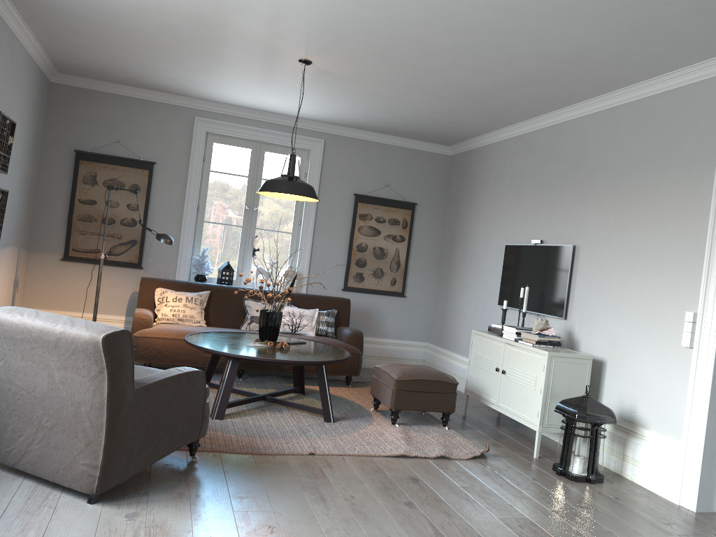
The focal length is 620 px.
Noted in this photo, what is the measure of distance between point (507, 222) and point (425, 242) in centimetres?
156

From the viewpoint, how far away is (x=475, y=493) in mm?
3504

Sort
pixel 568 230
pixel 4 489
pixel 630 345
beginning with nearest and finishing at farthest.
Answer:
pixel 4 489 < pixel 630 345 < pixel 568 230

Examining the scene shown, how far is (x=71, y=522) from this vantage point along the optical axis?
258cm

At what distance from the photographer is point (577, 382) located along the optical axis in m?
4.44

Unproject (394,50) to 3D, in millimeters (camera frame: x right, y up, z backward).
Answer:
(260, 1513, -4387)

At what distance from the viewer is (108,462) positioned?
9.13 feet

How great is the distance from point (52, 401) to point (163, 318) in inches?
117

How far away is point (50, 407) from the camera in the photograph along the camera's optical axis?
288 cm

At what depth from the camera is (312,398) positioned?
534 centimetres

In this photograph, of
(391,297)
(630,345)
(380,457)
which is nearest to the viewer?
(380,457)

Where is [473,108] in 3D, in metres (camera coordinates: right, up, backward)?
(1.05, 1.42, -5.65)

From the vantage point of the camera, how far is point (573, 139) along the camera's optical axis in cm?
523

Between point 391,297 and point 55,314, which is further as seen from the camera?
point 391,297

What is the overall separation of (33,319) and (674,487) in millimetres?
3718

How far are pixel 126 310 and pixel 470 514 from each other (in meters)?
4.58

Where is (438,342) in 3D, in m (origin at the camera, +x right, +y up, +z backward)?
(0.94, -0.92, -7.30)

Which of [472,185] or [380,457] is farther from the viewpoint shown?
[472,185]

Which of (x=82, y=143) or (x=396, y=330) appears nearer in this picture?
(x=82, y=143)

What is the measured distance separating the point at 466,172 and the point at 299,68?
8.90ft

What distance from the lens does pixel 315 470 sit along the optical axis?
140 inches

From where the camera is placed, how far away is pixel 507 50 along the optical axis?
4126 mm

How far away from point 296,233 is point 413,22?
3.59 metres
